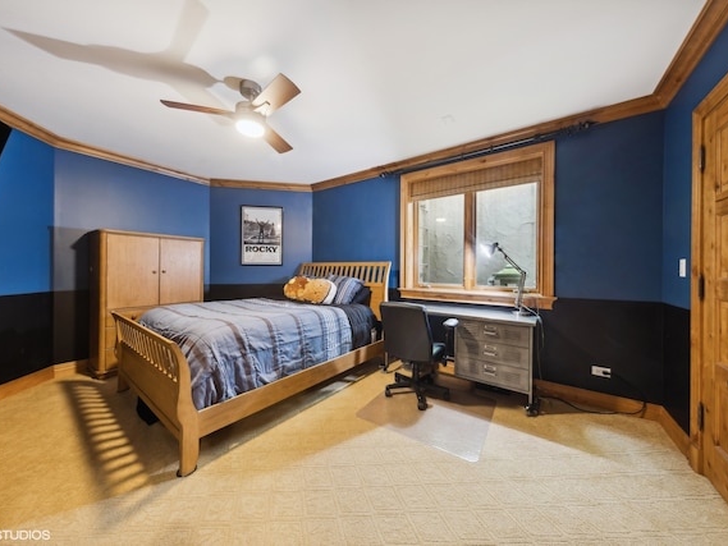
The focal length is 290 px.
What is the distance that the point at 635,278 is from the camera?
2525 mm

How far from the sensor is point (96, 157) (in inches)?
135

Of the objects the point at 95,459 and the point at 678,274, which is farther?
the point at 678,274

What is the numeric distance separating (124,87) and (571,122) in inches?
151

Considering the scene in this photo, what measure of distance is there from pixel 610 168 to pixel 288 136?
10.0 feet

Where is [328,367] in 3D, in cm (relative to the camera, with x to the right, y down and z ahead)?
(-36, 92, 280)

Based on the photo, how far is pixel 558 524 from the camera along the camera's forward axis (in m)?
1.44

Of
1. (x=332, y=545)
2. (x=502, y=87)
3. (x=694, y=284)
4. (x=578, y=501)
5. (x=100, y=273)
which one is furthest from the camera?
(x=100, y=273)

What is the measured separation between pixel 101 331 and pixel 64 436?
1.40 metres

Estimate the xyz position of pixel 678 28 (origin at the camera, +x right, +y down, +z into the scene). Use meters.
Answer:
(1.83, -1.43, 1.76)

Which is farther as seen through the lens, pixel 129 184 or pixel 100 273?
pixel 129 184

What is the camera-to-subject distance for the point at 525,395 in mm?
2851

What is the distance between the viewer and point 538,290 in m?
3.00

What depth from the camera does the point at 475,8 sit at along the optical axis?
5.18ft

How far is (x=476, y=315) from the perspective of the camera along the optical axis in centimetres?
274

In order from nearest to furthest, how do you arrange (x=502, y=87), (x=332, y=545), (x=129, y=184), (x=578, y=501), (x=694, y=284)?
(x=332, y=545), (x=578, y=501), (x=694, y=284), (x=502, y=87), (x=129, y=184)

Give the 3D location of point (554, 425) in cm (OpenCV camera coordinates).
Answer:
(150, 121, 236)

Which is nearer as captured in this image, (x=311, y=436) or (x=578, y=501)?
(x=578, y=501)

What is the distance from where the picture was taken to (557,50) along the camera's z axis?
6.26 feet

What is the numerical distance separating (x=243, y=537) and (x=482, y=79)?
3149 mm

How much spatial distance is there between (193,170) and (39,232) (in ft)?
6.06

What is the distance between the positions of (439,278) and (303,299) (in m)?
1.76

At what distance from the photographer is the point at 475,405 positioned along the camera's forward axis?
2.68 meters
